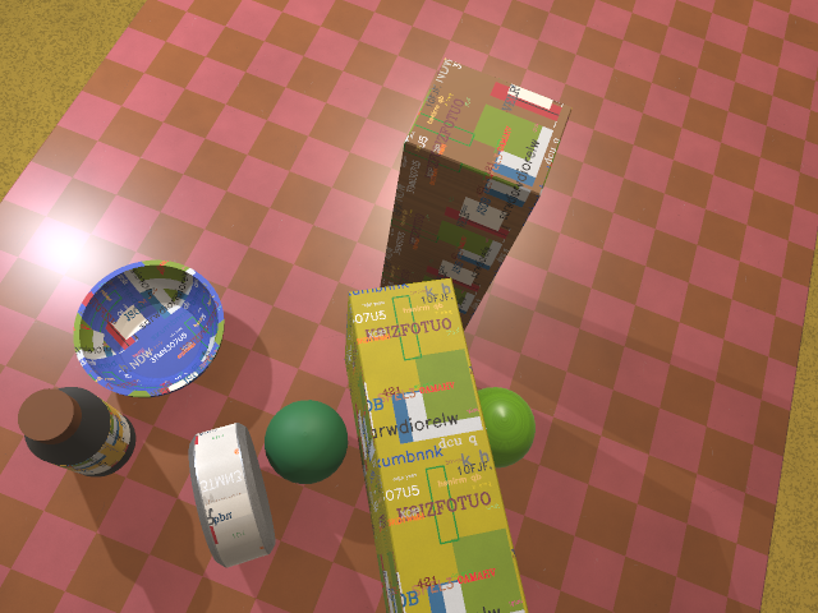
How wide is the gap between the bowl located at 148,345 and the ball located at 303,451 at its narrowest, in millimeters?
57

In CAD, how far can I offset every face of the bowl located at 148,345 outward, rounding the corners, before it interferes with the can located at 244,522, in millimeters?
36

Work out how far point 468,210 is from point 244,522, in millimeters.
221

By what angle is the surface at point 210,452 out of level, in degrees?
32

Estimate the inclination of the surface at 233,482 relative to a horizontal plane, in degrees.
1

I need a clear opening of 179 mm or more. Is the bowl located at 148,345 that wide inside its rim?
No.

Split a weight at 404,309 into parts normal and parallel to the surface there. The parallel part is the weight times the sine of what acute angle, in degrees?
0

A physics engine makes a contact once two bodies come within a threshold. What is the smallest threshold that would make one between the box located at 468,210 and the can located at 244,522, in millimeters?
138

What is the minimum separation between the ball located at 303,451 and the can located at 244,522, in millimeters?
7

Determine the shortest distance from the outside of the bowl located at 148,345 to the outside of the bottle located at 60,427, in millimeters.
8

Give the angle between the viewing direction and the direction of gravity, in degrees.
22

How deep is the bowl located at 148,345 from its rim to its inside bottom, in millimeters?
31

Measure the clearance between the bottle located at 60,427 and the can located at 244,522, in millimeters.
49

